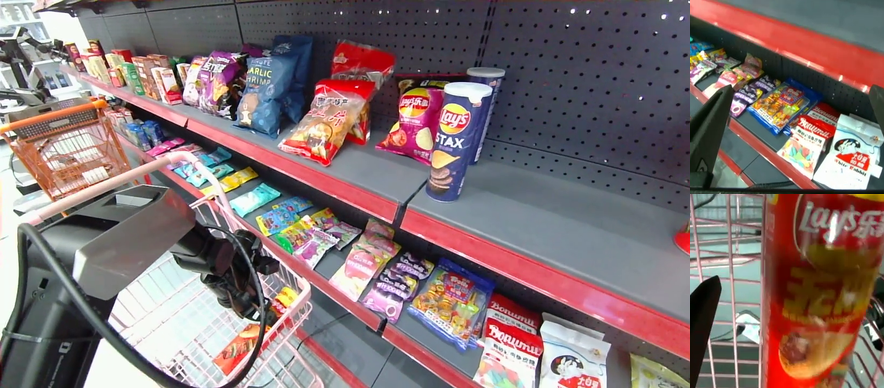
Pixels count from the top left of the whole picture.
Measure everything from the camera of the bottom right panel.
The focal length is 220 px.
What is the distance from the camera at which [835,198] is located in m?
0.088

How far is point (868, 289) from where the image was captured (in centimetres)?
11.8

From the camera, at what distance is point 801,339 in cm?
12.4

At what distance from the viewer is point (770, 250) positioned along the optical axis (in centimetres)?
11.6

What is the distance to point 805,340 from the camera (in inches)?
4.87

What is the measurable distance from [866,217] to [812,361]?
0.085 m

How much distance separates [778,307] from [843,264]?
0.043m

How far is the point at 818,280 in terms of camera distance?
0.106 metres

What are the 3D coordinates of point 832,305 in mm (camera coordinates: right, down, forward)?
(24, 7, 113)

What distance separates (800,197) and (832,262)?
0.032 meters

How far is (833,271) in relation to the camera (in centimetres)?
10.4

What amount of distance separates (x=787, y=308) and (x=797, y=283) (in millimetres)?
17

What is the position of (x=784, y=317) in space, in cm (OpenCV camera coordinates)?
(-0.1, 1.5, 12.2)

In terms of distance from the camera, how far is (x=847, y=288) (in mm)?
110
